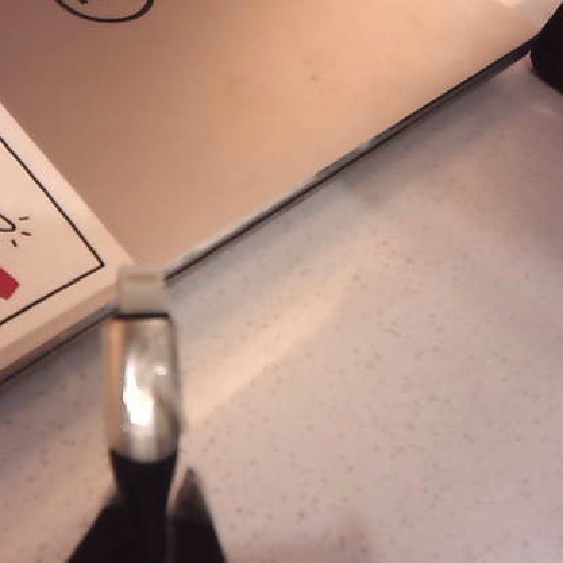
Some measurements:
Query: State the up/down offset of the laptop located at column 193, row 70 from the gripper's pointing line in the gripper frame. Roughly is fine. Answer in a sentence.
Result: According to the wrist camera, the laptop located at column 193, row 70 sits relative to the claw's center line at 1 inch up.
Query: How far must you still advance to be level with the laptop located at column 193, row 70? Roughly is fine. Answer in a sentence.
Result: In the pointing direction, the distance still to close between the jaws and the laptop located at column 193, row 70 is 6 inches.
